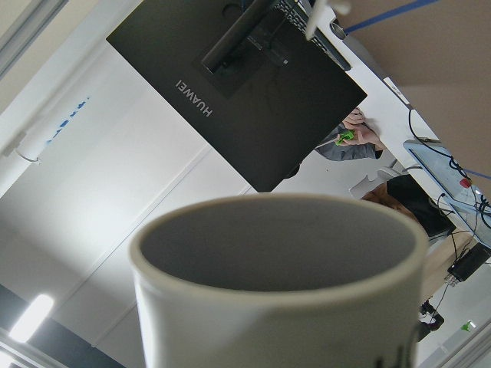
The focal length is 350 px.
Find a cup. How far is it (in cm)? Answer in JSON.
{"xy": [268, 280], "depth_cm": 14.8}
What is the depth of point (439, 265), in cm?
157.7
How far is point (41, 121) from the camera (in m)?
2.020
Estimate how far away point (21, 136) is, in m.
2.005
